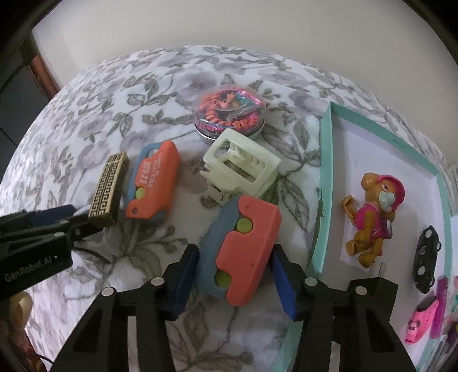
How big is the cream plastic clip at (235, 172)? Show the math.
Real size ≈ 5.4 cm
Edge pixels: (216, 201), (256, 143)
Size in pixels = √((256 - 216)² + (201 - 143)²) = 70 px
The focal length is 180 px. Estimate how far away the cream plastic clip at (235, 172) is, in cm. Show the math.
Distance = focal length × real size / size in pixels = 180 × 5.4 / 70 = 13.9 cm
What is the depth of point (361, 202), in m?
0.13
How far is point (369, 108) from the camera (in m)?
0.20
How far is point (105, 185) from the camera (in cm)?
12.0
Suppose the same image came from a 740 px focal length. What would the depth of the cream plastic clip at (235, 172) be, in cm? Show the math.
Distance = focal length × real size / size in pixels = 740 × 5.4 / 70 = 57.1 cm
